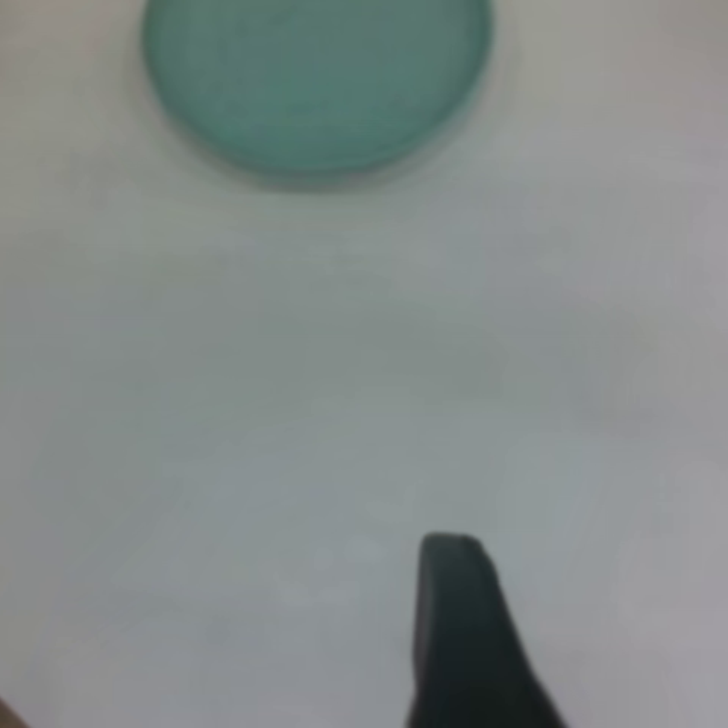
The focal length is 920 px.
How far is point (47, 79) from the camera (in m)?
0.576
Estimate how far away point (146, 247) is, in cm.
52.5
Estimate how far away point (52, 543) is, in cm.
46.5
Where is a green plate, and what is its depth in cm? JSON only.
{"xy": [299, 87], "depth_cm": 54.6}
